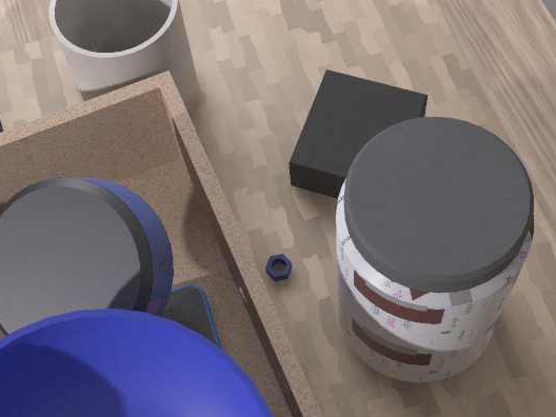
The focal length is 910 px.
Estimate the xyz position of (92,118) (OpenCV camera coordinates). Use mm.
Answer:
(-97, -47, 476)

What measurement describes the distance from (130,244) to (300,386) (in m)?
0.10

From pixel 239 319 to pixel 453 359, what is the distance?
0.389 ft

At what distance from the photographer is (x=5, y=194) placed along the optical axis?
1.644 ft

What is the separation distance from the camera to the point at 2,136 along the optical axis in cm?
46.8

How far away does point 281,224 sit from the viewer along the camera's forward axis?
51.8 centimetres

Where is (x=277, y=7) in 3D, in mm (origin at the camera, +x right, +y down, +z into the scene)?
(0, -131, 592)

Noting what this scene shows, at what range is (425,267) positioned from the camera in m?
0.36

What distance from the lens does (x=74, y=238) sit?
15.94 inches

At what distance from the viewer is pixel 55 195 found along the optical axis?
40.7cm

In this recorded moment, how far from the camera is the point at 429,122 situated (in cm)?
38.9

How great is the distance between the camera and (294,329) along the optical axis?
19.24 inches

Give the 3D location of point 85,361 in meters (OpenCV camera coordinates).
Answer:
(-0.082, 0.066, 0.388)

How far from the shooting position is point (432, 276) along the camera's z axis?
0.36 metres
